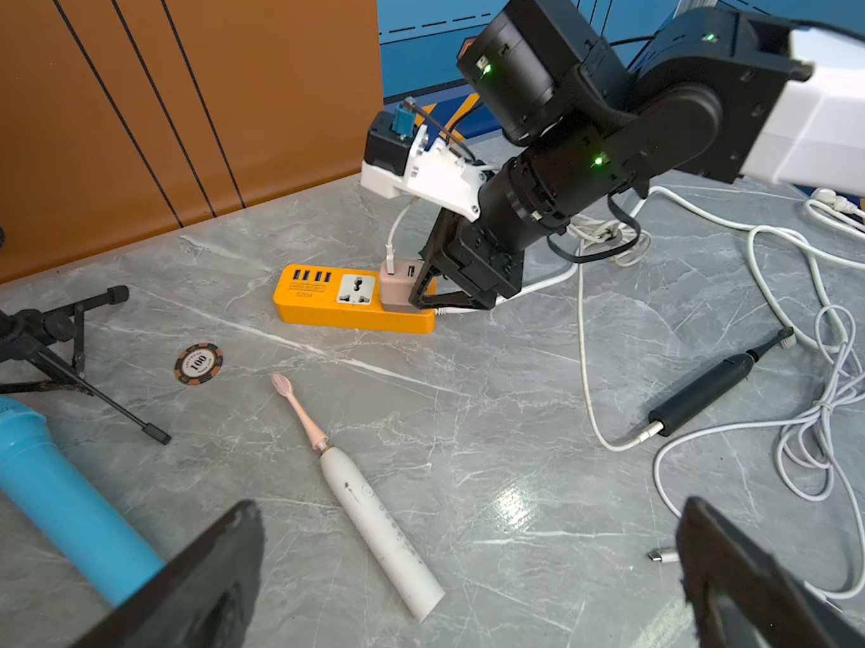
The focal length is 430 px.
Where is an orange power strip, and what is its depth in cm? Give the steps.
Location: (324, 296)
Edges: (352, 328), (357, 270)
Size in the image = sqrt((357 - 352)^2 + (328 - 270)^2) = 58 px
Real size ≈ 5.6 cm
Distance from the camera = focal length * real size / size in the image = 430 * 5.6 / 58 = 41.5 cm
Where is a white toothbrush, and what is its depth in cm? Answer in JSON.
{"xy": [408, 573], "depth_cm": 30.0}
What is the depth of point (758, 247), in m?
0.570
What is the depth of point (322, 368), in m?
0.409
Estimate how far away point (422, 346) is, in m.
0.433
